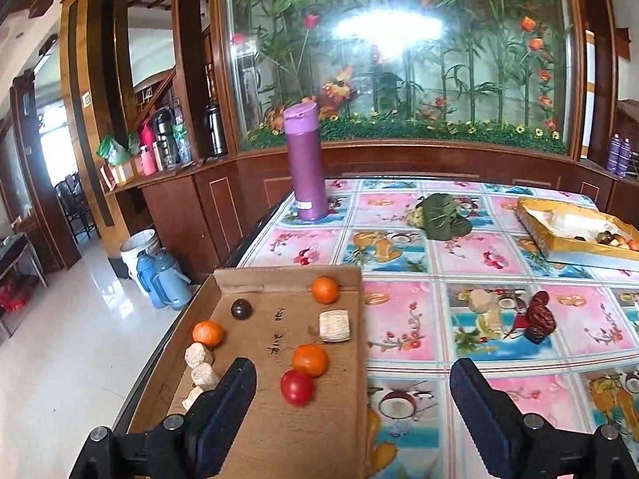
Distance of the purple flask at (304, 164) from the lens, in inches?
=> 19.2 in.
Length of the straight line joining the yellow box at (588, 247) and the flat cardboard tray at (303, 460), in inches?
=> 19.0 in.
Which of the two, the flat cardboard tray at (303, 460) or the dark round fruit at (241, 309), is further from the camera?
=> The dark round fruit.
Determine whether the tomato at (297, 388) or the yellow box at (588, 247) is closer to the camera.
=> The tomato.
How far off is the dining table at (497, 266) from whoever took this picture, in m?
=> 0.395 m.
